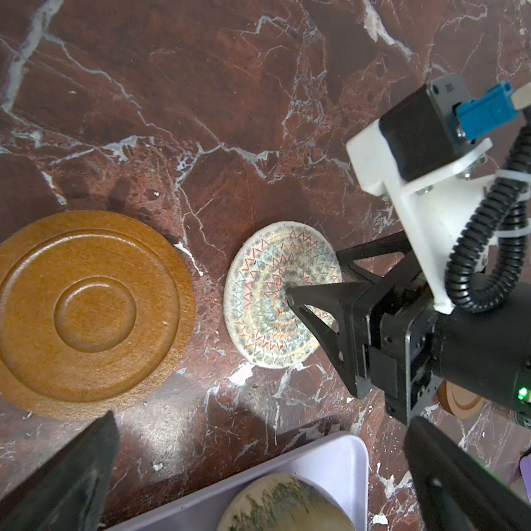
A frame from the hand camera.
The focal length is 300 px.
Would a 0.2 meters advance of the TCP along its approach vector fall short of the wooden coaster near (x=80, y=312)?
No
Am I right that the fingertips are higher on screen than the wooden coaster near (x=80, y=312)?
No.
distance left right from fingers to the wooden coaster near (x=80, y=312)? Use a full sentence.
To be in line with the wooden coaster near (x=80, y=312), the fingertips should slide 0.099 meters to the left.
